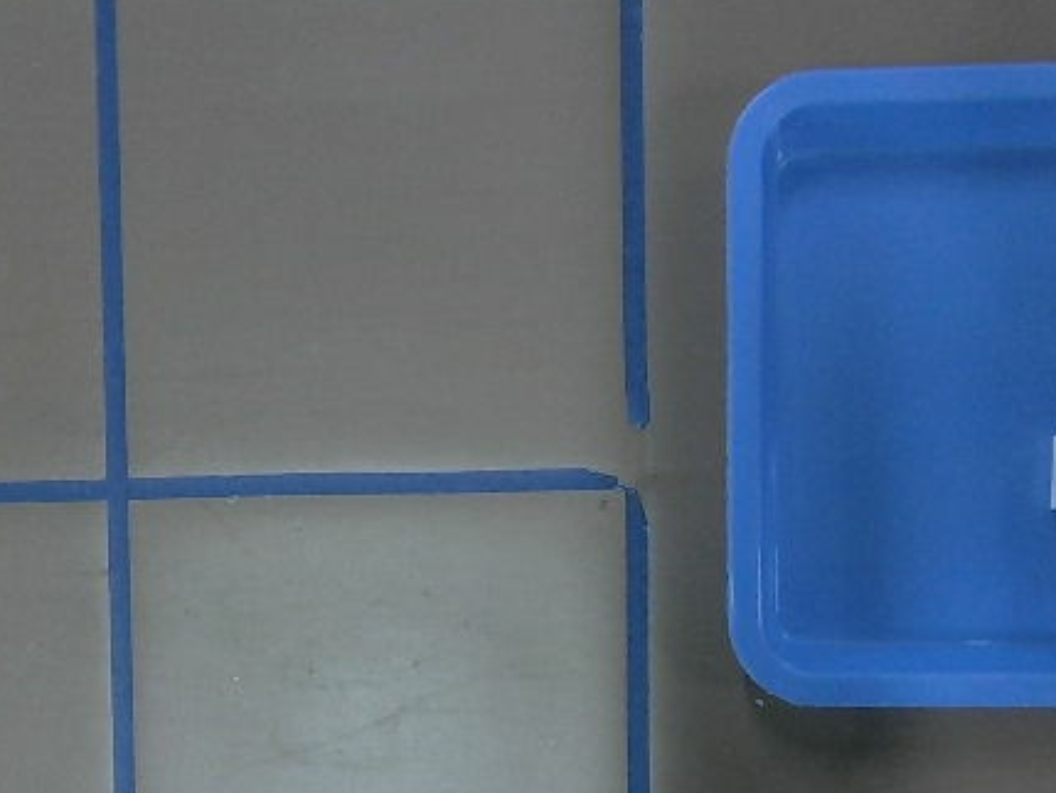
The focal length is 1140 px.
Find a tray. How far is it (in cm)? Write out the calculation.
Pixel: (988, 257)
Endpoints: (1017, 67), (1017, 703)
Apparent span = 703 - 67 = 636 px
True span ≈ 26.2 cm
Distance from the camera = focal length · true span / apparent span = 1140 · 26.2 / 636 = 47.0 cm
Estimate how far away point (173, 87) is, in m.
0.53
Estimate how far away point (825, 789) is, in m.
0.52
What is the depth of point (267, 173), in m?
0.52
